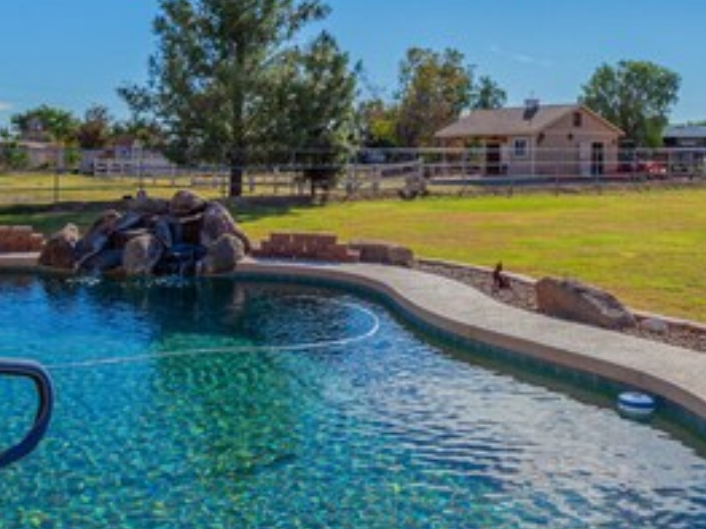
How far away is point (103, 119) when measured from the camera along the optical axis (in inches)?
2713

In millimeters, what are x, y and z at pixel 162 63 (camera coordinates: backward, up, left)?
(-22662, 5755, 5460)

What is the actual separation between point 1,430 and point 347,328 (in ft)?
14.1

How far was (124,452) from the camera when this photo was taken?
5.39m

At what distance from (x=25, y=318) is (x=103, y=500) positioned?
204 inches

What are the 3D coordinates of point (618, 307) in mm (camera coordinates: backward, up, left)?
(-8406, -366, -2497)

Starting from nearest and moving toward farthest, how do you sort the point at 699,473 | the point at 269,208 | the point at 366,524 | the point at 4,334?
the point at 366,524 < the point at 699,473 < the point at 4,334 < the point at 269,208

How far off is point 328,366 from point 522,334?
5.73ft

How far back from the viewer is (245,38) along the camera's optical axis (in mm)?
23038

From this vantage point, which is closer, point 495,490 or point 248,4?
point 495,490

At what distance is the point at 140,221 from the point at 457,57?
53858 millimetres

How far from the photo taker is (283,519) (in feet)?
15.0

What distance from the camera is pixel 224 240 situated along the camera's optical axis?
12247 mm

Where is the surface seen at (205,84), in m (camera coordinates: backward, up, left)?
(-22.73, 5.12, 4.22)

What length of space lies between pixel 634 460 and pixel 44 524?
357 cm

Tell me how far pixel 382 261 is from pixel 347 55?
1339cm

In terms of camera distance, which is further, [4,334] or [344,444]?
[4,334]

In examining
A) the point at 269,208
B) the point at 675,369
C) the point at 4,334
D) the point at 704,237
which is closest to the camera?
the point at 675,369

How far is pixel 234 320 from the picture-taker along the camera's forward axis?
956 centimetres

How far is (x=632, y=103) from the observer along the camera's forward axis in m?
75.3

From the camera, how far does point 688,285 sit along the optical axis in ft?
34.7

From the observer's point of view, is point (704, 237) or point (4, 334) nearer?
point (4, 334)

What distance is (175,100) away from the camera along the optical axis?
2260 cm
